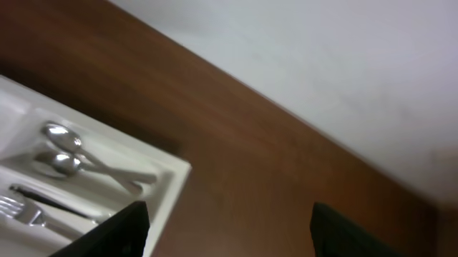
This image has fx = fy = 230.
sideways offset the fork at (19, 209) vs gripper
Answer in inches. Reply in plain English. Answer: The lateral move that lines the hand up with the fork at (19, 209) is 12.6 inches to the left.
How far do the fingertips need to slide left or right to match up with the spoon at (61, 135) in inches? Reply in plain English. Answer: Compared with the fingertips, the spoon at (61, 135) sits off to the side by 11.0 inches to the left.
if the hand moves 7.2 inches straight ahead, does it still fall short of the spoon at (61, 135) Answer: yes
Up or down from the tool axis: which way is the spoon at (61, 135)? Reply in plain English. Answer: In gripper coordinates, pointing straight at the spoon at (61, 135) requires the gripper to move down.
